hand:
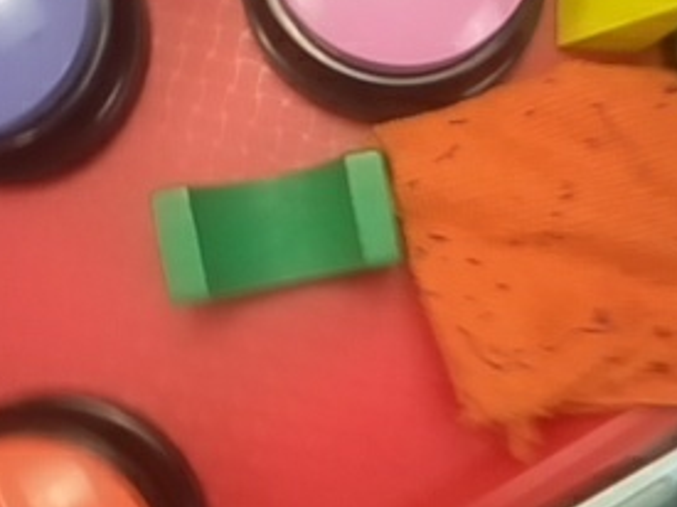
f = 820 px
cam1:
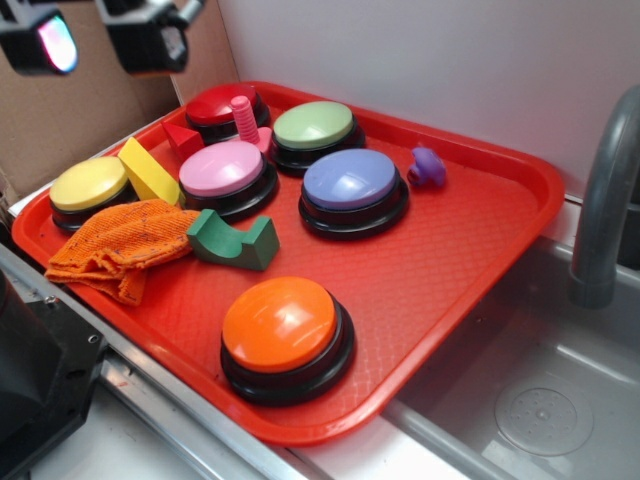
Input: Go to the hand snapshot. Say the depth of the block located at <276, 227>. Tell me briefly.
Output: I'd say 22.1 centimeters.
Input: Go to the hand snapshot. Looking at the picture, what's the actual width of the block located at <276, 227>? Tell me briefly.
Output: 2.9 centimeters wide.
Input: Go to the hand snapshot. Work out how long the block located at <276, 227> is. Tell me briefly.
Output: Looks like 6.0 centimeters.
